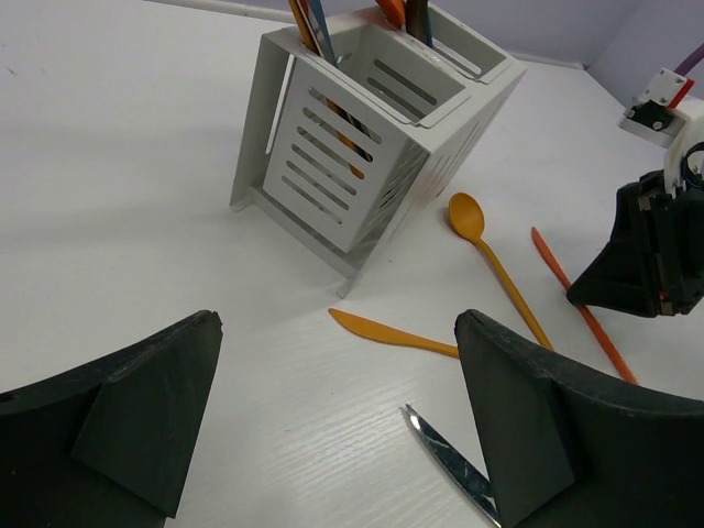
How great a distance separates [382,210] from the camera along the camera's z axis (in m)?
0.276

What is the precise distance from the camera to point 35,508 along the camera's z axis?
0.068 metres

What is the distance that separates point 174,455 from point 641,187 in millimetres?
329

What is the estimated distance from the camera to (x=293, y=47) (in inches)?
8.53

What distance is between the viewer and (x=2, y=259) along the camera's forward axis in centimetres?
23.1

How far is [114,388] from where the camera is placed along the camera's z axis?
8.5 cm

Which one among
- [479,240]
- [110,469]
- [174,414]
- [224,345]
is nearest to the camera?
[110,469]

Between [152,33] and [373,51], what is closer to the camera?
[373,51]

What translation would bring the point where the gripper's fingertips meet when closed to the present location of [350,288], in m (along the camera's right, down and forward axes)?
(0.003, -0.003, 0.146)

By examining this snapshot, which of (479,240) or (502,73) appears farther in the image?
(479,240)

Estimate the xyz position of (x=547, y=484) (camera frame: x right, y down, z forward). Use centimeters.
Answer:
(3.7, 4.2, 8.3)

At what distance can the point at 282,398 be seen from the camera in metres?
0.242

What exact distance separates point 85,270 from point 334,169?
155mm

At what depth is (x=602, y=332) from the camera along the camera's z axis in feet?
1.216

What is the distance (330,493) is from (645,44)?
98.6 centimetres

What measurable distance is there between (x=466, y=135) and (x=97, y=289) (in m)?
0.239

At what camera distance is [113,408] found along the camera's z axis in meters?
0.085

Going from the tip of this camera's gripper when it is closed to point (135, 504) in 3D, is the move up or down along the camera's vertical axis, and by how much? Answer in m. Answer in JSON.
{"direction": "down", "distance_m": 0.035}

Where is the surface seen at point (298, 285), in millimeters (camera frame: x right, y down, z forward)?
(-38, 10, 292)

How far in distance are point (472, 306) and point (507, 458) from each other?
0.242m

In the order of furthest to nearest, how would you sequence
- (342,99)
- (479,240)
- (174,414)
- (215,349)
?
(479,240) > (342,99) > (215,349) > (174,414)

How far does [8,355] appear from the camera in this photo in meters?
0.206

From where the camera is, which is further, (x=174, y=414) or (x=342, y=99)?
(x=342, y=99)

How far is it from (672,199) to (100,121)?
1.331ft

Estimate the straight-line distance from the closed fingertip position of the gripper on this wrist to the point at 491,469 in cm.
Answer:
6.6

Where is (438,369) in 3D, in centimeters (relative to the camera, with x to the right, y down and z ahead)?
(5.6, 6.7, 29.2)

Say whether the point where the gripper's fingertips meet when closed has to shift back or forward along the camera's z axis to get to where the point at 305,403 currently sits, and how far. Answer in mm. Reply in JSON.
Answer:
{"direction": "forward", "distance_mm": 95}
